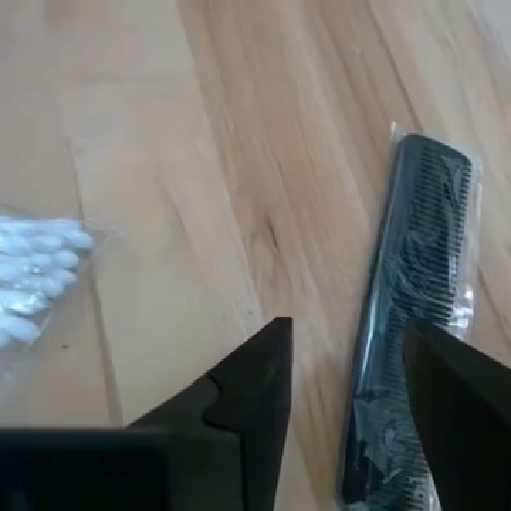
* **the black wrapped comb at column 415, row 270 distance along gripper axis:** 5 centimetres
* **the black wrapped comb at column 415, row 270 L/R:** right
